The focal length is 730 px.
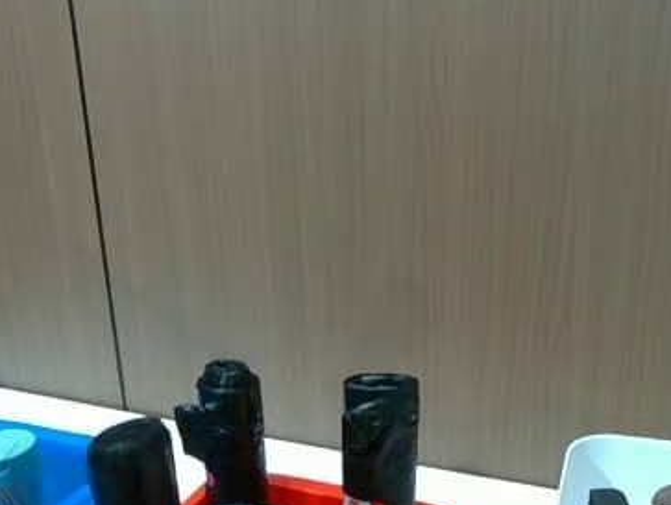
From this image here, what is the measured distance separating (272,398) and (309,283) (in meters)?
0.125

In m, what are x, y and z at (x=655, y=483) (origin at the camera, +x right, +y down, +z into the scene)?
(0.204, 0.148, 0.438)

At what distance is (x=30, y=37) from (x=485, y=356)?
0.489 meters

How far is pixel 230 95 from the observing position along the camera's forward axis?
628 mm

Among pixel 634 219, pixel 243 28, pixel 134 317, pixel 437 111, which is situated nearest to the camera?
pixel 634 219

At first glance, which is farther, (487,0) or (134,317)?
(134,317)

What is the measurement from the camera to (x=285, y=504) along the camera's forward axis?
0.493 m

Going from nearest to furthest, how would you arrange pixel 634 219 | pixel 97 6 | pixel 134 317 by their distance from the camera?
pixel 634 219 → pixel 97 6 → pixel 134 317

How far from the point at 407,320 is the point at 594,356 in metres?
0.156

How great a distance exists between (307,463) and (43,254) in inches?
13.21

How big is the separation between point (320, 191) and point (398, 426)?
0.836 ft

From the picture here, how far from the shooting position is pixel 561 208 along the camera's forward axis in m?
0.534

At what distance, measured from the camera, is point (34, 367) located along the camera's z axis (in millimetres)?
800

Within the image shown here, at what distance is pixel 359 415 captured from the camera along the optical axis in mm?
410

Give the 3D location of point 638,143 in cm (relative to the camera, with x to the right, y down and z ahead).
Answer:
(21.5, -7.8, 49.9)

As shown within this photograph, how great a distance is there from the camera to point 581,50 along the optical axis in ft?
1.645

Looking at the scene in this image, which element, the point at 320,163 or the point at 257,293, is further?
the point at 257,293

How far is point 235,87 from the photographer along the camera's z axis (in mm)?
624

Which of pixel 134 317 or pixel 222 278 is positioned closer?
pixel 222 278

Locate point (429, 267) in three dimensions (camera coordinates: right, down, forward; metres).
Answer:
(0.077, 0.012, 0.591)

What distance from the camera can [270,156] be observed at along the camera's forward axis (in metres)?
0.626

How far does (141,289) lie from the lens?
717 mm

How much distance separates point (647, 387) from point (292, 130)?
35.1 centimetres
